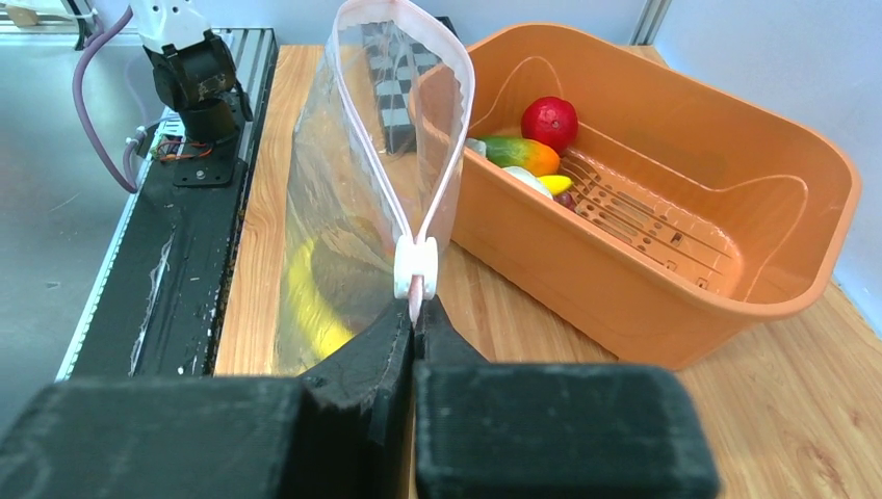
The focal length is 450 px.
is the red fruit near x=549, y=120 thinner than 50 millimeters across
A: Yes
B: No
B
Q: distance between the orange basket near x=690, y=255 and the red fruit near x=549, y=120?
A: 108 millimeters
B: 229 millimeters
B
